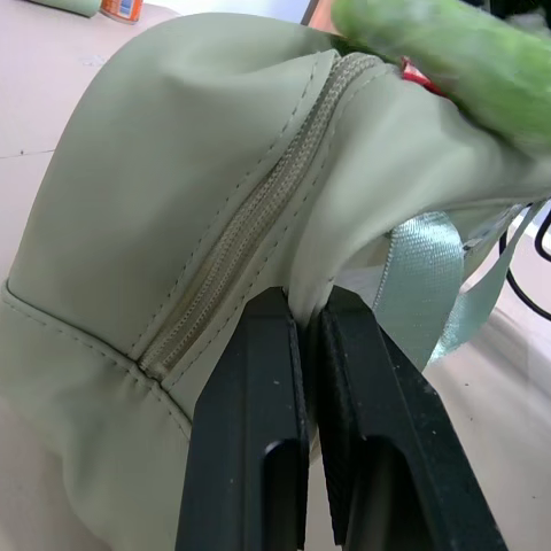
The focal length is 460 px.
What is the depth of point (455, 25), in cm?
10.2
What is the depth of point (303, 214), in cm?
9.9
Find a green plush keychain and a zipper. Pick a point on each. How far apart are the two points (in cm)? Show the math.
Green plush keychain: at (549, 92), depth ≈ 9.6 cm
Zipper: at (225, 263), depth ≈ 10.7 cm
Gap across the image ≈ 7.9 cm
Depth gap = 10.7 − 9.6 = 1.1 cm
Distance = √(gap across the image² + depth gap²) = √(7.9² + 1.1²) = 8.0 cm
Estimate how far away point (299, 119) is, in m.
0.100
